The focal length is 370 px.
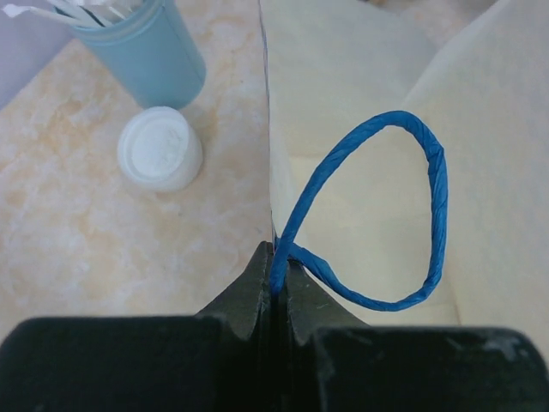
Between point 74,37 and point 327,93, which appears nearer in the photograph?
point 327,93

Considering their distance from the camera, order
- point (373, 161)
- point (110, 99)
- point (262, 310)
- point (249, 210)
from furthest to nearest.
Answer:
point (110, 99)
point (249, 210)
point (373, 161)
point (262, 310)

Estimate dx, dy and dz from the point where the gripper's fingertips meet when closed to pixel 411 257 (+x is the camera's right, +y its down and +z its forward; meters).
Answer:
(0.140, 0.033, 0.231)

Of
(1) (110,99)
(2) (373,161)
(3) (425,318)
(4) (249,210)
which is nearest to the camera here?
(3) (425,318)

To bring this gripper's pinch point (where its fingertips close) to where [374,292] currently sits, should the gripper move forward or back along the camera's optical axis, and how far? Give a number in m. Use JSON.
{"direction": "forward", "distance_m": 0.225}

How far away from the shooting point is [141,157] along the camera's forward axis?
0.423 meters

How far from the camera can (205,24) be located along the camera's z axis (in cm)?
50.6

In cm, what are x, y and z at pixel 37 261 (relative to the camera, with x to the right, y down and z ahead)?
(-29.2, 6.8, 45.4)

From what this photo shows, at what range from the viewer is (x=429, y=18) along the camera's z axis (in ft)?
1.539

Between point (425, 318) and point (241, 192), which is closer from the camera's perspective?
point (425, 318)

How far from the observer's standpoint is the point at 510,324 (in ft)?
1.132

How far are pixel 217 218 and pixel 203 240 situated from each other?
31mm

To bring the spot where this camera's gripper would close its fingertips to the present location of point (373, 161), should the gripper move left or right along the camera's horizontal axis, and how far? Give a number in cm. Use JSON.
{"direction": "right", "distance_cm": 10.7}

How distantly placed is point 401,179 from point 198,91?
27.6cm

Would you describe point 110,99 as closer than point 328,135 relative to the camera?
No

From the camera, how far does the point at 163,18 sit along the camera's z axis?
36.1 cm

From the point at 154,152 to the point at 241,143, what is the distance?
103mm

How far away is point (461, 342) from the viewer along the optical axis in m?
0.032

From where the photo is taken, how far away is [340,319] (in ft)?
0.254

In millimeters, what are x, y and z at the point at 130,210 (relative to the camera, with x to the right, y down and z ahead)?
(-176, 6, 455)

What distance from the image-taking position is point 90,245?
0.450 metres

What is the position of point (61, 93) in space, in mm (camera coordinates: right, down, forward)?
(-294, -155, 507)

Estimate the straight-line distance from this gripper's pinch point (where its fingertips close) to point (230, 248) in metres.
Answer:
0.287

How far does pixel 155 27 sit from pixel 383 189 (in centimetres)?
28.2

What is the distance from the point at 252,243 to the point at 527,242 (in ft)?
0.908

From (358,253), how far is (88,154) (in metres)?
0.361

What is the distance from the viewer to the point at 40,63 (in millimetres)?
518
